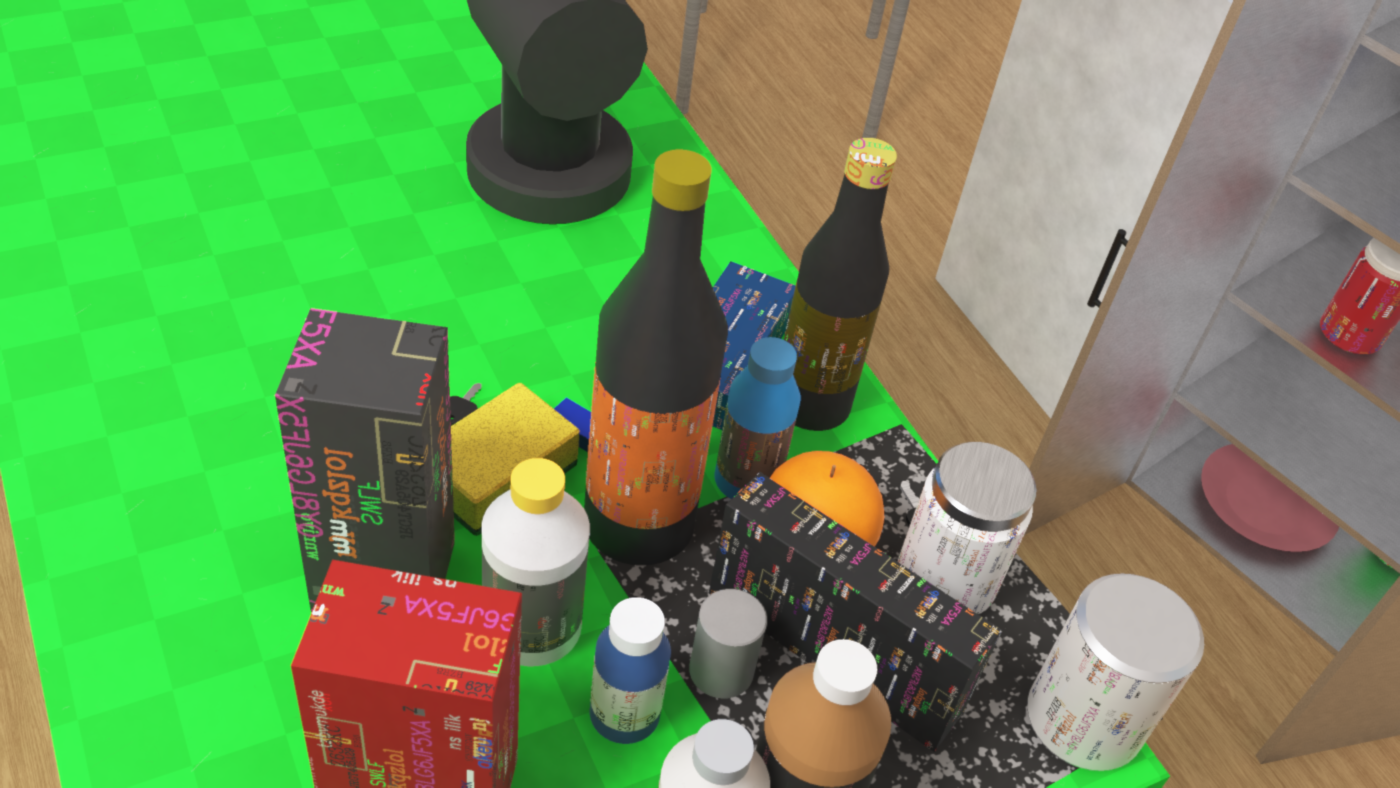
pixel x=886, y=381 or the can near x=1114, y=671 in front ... The can near x=1114, y=671.
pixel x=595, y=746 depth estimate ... 83.2 centimetres.
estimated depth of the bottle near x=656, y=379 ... 79.5 centimetres.
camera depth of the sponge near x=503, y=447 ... 93.3 centimetres.
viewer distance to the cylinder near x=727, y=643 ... 81.9 centimetres.
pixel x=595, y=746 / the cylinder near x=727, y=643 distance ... 10.2 centimetres.
